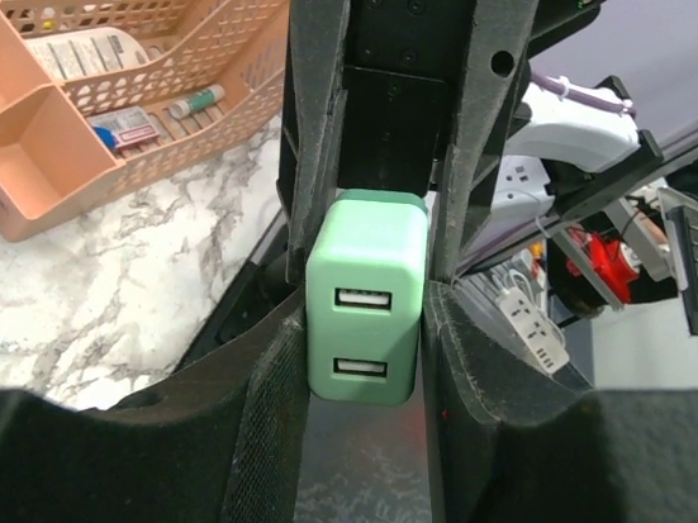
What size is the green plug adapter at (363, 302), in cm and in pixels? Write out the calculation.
Actual size: about 5.4 cm
Opposite edges: (356, 401), (371, 190)
Apparent size = sqrt((371 - 356)^2 + (401 - 190)^2) = 212 px
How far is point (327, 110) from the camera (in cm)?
17.6
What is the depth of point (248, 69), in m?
0.659
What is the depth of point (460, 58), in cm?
20.0
